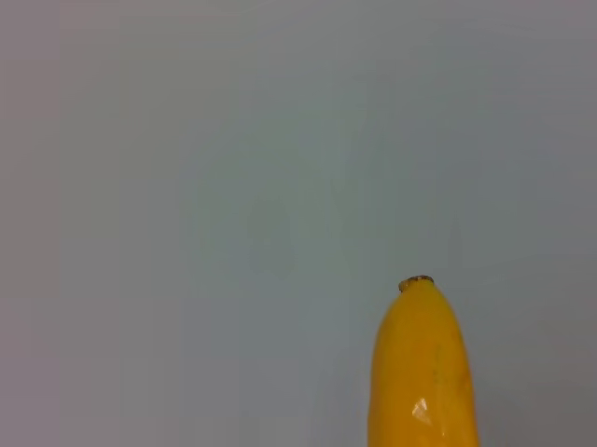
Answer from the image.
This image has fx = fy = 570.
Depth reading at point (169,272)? Around 26.3 centimetres
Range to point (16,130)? Around 22.9 centimetres
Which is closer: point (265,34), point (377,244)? Point (265,34)
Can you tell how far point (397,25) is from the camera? Around 23.9 centimetres
